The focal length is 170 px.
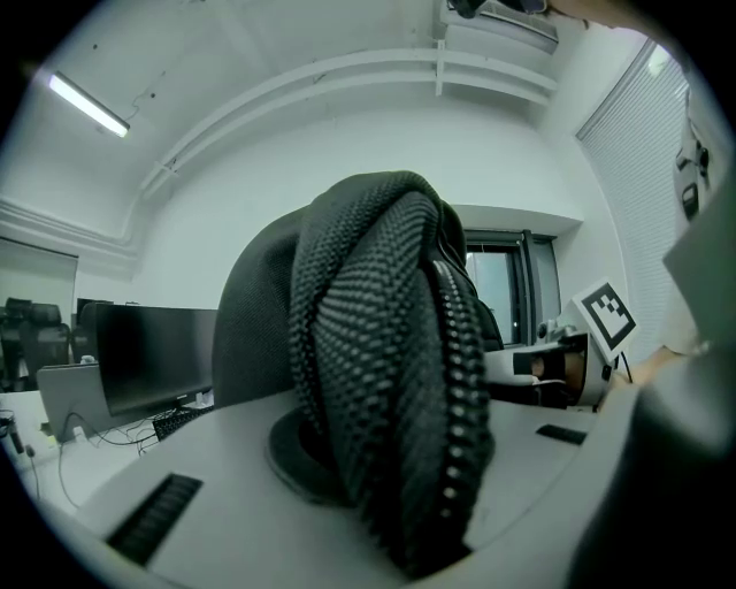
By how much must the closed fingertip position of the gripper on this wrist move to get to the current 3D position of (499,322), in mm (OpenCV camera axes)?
(889, 158, 930)

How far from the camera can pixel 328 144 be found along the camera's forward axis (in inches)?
39.72

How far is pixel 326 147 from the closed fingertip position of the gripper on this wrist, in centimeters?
144.5

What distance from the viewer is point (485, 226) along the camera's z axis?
97.3 centimetres

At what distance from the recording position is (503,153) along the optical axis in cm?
81.5

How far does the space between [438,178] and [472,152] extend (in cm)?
36.9

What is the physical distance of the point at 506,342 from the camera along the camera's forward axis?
1016 mm

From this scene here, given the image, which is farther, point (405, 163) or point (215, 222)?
point (215, 222)

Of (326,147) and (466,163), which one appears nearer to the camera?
(466,163)

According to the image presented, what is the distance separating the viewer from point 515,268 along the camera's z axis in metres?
1.019

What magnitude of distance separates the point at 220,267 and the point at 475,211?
1717mm

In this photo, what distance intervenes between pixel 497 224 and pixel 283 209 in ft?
4.543

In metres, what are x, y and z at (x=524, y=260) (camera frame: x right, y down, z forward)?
(1.064, -0.220, 0.957)

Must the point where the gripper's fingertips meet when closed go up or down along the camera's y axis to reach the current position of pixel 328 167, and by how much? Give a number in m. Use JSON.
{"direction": "up", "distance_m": 0.872}

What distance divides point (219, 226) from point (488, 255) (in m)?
2.060

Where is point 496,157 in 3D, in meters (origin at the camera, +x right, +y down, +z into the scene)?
(0.827, -0.894, 0.820)

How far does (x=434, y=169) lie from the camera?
2.847ft

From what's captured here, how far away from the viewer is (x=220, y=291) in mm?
1007

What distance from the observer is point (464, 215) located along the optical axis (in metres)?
0.892

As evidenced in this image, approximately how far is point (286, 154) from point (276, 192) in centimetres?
38.1

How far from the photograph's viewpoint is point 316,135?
1043 millimetres

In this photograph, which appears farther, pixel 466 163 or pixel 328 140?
pixel 328 140

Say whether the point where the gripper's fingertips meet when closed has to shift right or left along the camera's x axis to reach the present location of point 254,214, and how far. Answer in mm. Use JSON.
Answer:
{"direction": "left", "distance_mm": 820}

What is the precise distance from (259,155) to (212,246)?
2.873 feet

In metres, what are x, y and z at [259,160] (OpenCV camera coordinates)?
(-0.942, -1.120, 1.111)
